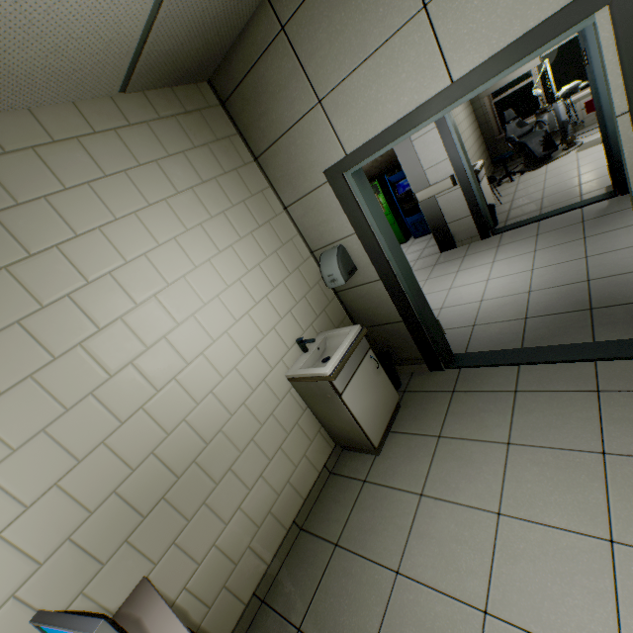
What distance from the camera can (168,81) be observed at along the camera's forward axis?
7.61 ft

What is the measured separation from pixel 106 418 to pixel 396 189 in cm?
688

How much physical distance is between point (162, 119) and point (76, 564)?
279 cm

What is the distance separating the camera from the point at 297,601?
2092mm

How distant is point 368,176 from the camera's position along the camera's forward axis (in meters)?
8.21

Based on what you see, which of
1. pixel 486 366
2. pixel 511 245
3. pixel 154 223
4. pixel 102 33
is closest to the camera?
pixel 102 33

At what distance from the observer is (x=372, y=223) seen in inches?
104

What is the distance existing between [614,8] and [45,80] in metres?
2.76

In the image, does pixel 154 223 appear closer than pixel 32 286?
No

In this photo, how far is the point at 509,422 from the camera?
2338 millimetres

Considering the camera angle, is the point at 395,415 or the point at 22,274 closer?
the point at 22,274

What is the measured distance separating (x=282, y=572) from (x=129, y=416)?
1.61 metres

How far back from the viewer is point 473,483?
212 cm

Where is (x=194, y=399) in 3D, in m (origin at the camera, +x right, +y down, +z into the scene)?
(-0.83, 0.56, 2.14)

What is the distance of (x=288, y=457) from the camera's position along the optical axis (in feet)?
8.50

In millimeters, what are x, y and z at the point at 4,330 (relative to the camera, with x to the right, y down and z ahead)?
(-1532, 70, 1554)

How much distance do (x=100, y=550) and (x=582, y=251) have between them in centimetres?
497

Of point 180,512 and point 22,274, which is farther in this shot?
point 180,512

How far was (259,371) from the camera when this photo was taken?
254 centimetres

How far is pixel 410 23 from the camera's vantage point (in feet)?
5.88

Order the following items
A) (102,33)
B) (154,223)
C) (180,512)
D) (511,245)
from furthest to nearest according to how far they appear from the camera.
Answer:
(511,245)
(154,223)
(180,512)
(102,33)

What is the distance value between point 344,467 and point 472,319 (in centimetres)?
216

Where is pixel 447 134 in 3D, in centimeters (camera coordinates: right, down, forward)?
(194, -270, 469)
